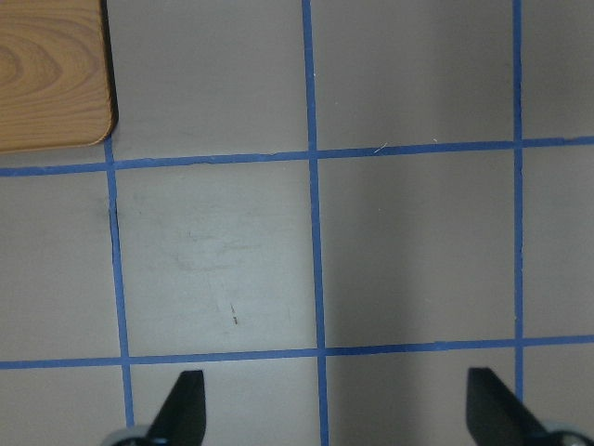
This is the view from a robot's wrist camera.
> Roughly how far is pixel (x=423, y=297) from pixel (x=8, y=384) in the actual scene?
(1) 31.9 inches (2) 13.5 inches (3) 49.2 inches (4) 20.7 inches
(4) 20.7 inches
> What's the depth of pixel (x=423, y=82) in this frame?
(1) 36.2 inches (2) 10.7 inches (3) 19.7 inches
(3) 19.7 inches
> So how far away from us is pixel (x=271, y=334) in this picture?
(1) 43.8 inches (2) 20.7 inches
(2) 20.7 inches
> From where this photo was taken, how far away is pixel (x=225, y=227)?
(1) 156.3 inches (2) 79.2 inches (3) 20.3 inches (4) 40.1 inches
(3) 20.3 inches
